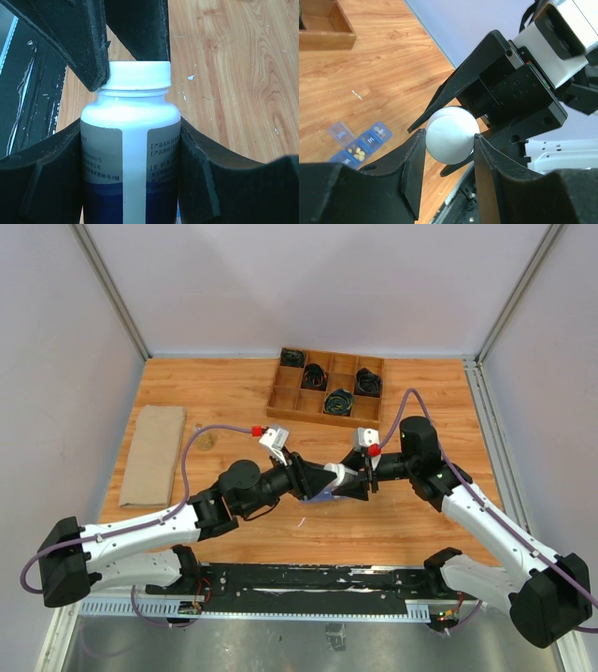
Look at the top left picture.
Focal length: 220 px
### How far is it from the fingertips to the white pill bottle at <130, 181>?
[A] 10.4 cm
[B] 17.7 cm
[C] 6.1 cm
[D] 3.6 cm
C

